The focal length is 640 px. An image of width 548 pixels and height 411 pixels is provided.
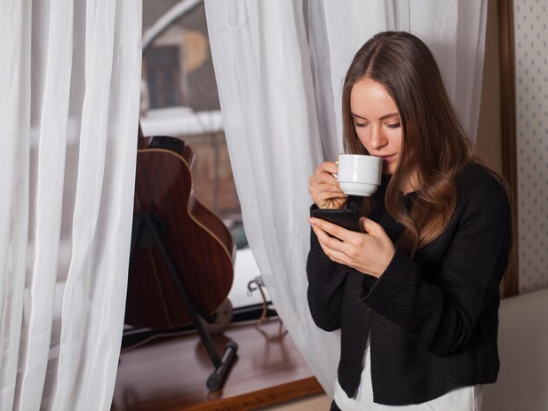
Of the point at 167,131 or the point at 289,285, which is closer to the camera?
the point at 289,285

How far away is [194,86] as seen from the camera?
2390mm

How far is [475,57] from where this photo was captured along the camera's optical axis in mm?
1618

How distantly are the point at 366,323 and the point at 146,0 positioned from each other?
4.91ft

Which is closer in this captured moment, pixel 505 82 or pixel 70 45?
pixel 70 45

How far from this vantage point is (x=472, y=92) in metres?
1.64

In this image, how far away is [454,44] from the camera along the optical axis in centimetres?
154

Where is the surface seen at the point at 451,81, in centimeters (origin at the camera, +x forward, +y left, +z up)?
(156, -43, 30)

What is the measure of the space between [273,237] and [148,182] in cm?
43

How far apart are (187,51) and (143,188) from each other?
84cm

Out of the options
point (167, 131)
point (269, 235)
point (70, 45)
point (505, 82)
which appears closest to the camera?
point (70, 45)

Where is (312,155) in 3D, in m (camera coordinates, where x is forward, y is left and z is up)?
(1.42, -0.08, 0.11)

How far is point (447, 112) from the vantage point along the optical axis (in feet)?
3.75

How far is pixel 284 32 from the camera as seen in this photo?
1.34 metres

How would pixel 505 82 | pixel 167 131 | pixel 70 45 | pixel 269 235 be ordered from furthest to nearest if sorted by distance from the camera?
1. pixel 167 131
2. pixel 505 82
3. pixel 269 235
4. pixel 70 45

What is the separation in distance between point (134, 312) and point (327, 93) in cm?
83

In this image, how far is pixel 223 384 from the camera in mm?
1663

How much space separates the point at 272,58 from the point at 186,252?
24.6 inches

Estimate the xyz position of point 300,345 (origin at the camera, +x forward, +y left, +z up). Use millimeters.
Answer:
(1485, -62, -326)

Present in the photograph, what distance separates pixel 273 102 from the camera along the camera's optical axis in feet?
4.57

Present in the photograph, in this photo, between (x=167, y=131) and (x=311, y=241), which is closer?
(x=311, y=241)

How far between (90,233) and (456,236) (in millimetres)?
683

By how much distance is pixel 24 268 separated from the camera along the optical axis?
3.95 feet
